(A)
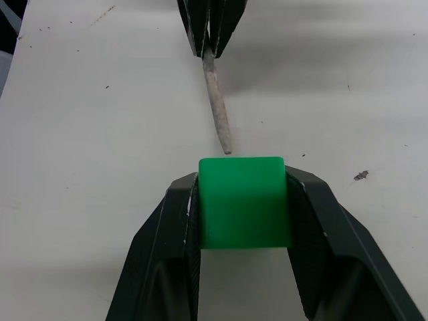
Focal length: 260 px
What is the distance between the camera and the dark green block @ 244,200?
7.9 centimeters

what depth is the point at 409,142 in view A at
11.7 centimeters

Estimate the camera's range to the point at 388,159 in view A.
11.4 centimeters

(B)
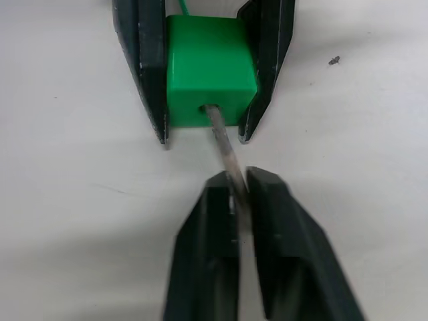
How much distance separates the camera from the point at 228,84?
8.6 centimeters

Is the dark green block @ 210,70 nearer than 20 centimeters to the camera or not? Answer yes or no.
Yes

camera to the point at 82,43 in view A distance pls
13.8 centimeters

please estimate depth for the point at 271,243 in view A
7.6 centimeters

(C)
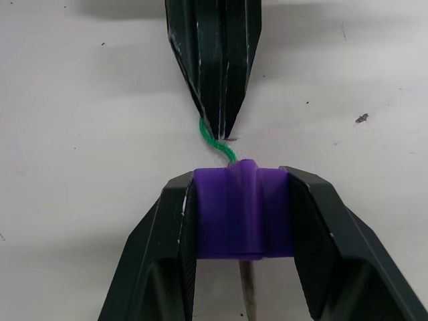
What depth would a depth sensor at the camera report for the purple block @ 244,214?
7.9 centimeters

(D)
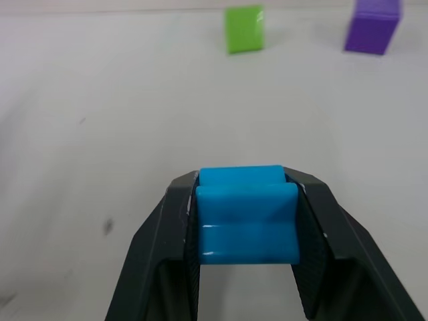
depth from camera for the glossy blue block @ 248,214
7.3 centimeters

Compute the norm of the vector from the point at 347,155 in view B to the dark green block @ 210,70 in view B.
6.7 centimeters

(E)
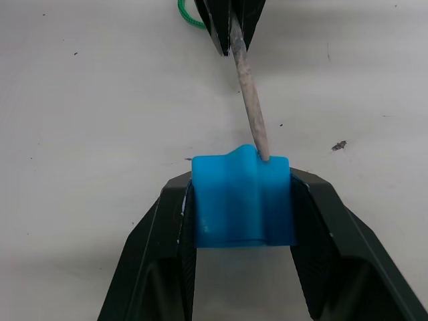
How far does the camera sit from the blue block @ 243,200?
7.6 centimeters

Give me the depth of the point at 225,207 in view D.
7.3 centimeters

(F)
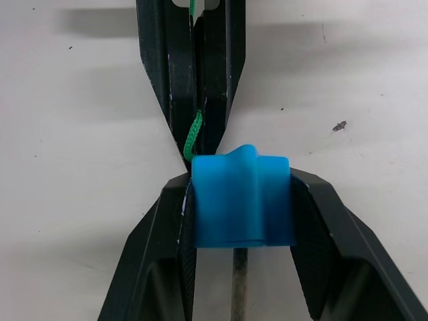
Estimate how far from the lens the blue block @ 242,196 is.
7.6 centimeters

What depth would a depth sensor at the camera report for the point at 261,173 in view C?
8.4 centimeters

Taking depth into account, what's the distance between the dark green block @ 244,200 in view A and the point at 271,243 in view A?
1.5 centimeters

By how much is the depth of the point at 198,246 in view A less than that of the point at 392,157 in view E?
3.2 centimeters

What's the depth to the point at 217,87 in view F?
8.2 centimeters

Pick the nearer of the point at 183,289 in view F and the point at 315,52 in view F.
The point at 183,289 in view F

